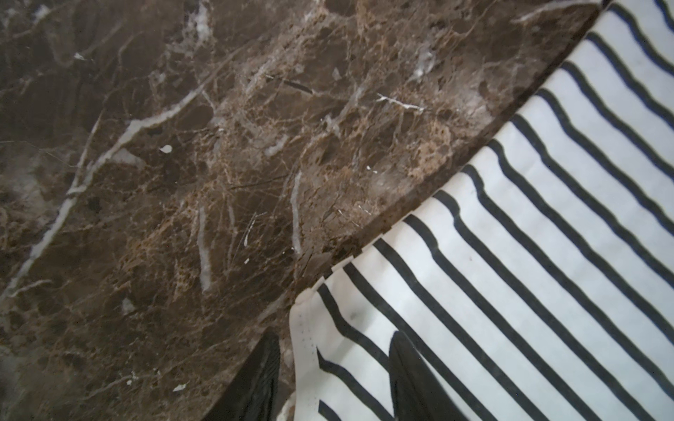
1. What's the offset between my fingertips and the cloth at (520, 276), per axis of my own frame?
right by 9.5 centimetres; up by 0.6 centimetres; forward by 3.0 centimetres
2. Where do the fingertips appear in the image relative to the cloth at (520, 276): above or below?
below
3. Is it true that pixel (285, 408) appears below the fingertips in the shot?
yes
